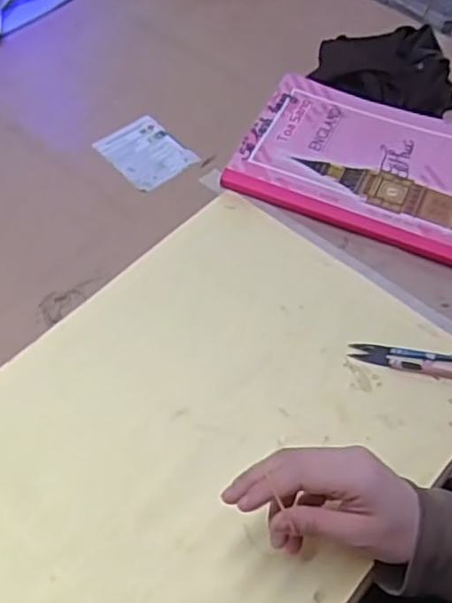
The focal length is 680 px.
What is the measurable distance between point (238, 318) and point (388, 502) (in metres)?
0.215

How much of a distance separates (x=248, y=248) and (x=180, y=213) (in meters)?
0.076

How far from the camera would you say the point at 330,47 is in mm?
758

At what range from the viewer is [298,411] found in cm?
52.8

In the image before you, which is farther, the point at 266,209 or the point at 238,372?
the point at 266,209

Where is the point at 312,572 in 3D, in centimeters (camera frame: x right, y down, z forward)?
(5.9, 18.5, 45.8)

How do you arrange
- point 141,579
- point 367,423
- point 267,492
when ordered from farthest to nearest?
point 367,423
point 141,579
point 267,492

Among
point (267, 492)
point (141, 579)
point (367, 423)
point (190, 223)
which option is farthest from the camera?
point (190, 223)

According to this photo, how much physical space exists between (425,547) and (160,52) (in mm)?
653

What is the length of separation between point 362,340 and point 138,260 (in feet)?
0.685

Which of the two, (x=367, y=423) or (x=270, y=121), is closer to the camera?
(x=367, y=423)

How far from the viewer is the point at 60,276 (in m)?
0.604

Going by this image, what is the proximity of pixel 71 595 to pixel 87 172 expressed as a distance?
40.1 centimetres

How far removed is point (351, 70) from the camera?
2.426ft

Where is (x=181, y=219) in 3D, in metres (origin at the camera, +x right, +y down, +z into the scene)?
(-0.041, -0.077, 0.645)

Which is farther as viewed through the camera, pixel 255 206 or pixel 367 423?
pixel 255 206

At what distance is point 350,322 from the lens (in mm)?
573

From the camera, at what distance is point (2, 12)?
0.794 meters

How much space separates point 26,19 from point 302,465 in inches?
25.46

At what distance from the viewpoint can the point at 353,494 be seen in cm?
41.1

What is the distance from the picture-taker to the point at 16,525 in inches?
18.50

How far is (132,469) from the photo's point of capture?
496 millimetres

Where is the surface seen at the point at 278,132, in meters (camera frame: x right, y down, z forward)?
(0.053, -0.170, 0.686)
